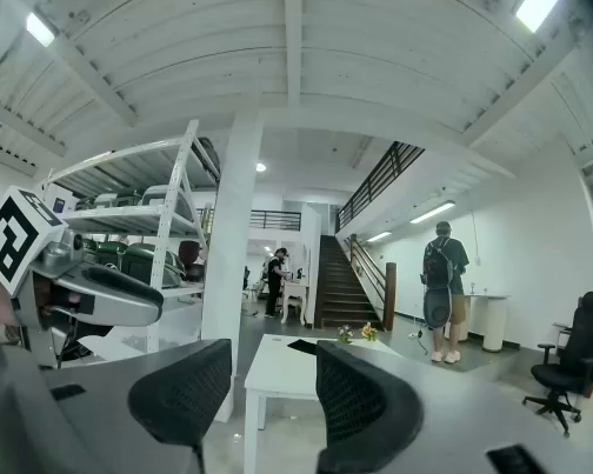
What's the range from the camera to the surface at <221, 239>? Somewhere near 1.18 meters.
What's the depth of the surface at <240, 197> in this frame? It's roughly 1.27 meters from the lens.
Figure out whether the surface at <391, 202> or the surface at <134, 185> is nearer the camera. The surface at <134, 185> is closer.
